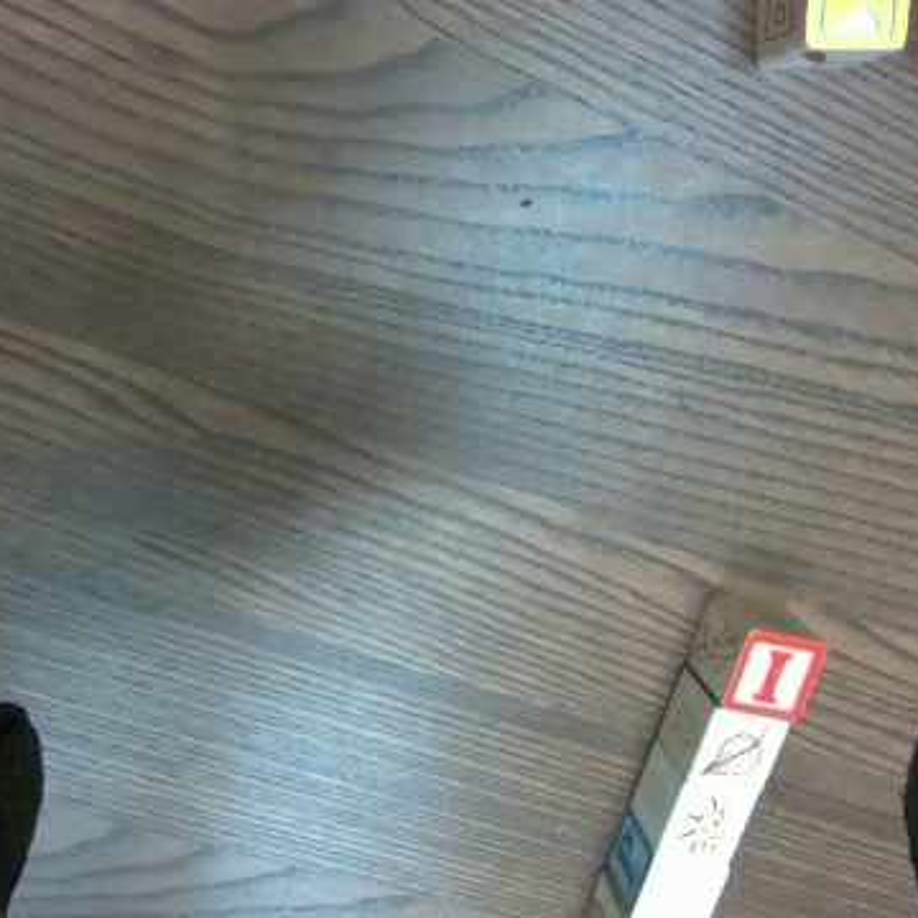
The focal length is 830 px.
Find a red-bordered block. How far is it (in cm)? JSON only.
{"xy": [779, 666], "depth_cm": 27.5}
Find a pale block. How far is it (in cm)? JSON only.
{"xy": [801, 47], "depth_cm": 22.5}
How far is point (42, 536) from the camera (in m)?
0.263
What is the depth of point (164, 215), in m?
0.242
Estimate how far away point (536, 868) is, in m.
0.322
